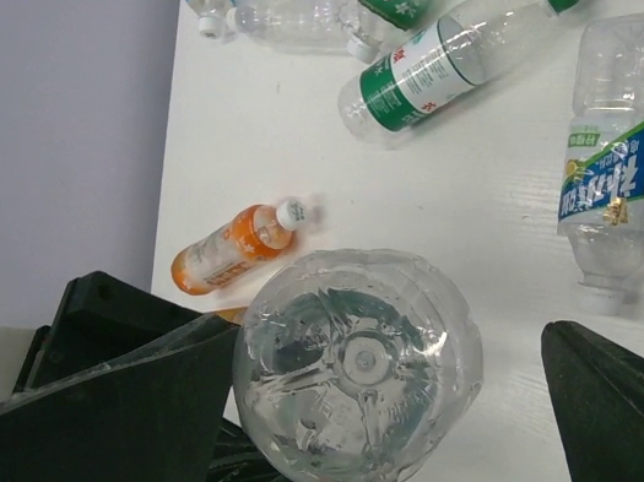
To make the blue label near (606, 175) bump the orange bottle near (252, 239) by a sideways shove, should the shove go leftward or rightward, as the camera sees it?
leftward
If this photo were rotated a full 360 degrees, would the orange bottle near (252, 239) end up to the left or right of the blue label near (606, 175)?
left
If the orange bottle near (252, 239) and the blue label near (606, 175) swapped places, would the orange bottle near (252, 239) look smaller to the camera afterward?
no
